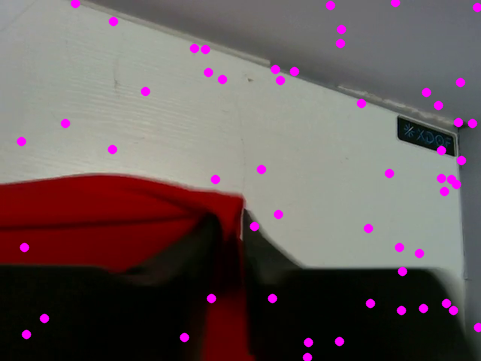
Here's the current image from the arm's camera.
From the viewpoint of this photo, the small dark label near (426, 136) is 0.40 m away.
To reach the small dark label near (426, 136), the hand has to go right.
